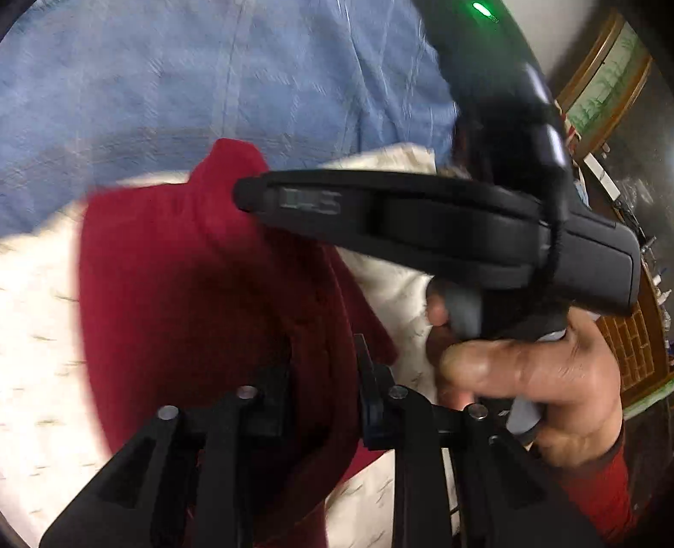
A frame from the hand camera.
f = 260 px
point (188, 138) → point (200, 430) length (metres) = 0.25
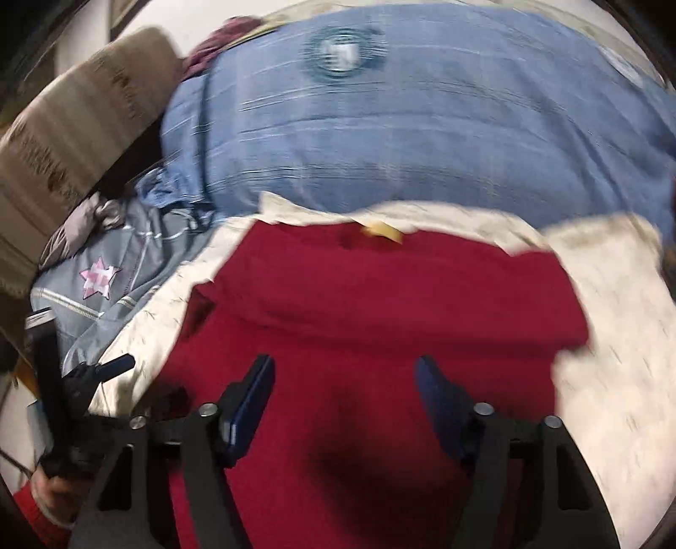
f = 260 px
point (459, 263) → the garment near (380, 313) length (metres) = 0.10
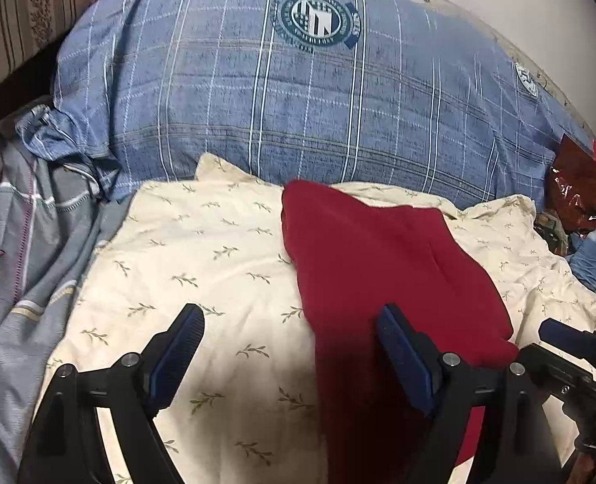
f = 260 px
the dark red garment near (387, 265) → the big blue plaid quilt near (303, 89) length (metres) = 0.32
